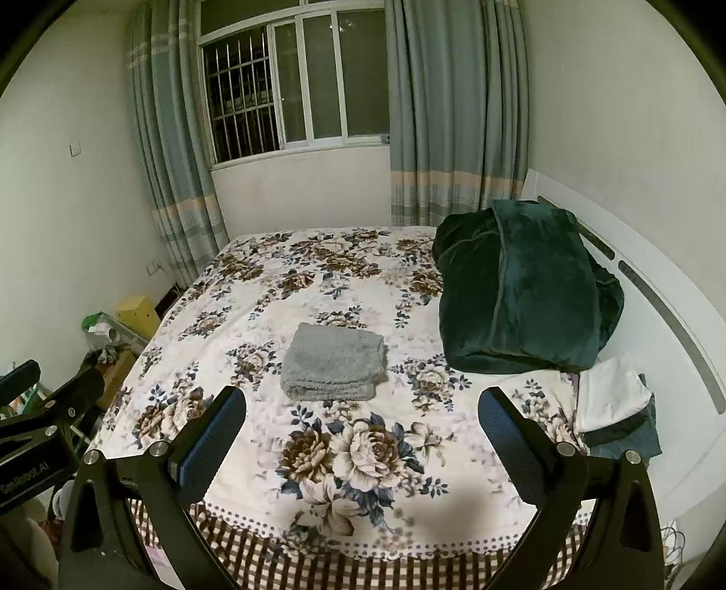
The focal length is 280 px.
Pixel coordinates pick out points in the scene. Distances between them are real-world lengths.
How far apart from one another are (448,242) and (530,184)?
1012mm

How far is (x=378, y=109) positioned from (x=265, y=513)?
2.239m

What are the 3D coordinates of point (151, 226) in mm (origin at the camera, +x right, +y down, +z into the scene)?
(-1939, -748, 1936)

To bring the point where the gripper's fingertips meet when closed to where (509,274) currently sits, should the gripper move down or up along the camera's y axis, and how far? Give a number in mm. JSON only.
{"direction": "up", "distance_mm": 152}

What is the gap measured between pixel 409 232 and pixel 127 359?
6.899 feet

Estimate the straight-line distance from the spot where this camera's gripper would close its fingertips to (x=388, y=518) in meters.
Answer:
0.625

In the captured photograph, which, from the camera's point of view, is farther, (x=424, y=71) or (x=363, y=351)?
(x=424, y=71)

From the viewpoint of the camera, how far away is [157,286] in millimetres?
2094

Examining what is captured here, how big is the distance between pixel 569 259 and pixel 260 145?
2260mm

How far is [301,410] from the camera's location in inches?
31.39

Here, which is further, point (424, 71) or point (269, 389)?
point (424, 71)

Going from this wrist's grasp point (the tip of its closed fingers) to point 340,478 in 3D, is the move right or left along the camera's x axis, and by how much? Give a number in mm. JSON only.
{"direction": "left", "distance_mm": 57}

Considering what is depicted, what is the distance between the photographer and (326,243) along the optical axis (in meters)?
1.664

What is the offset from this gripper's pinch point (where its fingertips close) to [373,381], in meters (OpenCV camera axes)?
(0.033, 0.188, 0.712)

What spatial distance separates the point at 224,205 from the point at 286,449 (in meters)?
2.164

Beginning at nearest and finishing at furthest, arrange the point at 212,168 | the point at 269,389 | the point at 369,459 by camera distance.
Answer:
the point at 369,459, the point at 269,389, the point at 212,168

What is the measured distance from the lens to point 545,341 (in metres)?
0.743

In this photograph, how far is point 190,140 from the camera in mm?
1547

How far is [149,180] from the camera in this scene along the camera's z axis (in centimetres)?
168.3

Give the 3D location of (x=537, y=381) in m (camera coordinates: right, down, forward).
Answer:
(0.613, 0.257, 0.816)

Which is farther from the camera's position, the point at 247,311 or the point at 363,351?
the point at 247,311

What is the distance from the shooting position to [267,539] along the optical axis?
47.5cm

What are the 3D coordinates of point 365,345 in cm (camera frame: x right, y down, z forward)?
(1.0, 11.8, 88.9)

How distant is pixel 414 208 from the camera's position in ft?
6.209

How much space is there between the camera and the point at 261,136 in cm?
185.3

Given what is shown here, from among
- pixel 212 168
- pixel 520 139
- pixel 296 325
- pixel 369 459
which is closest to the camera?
pixel 369 459

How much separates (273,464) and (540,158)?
2.116 m
